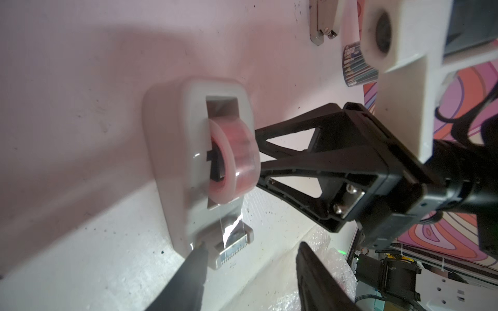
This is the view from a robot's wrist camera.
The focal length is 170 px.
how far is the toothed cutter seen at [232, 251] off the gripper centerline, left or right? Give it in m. left: 0.012 metres
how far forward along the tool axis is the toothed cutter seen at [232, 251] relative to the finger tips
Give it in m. 0.018 metres
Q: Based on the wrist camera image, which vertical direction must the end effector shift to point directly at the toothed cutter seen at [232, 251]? down
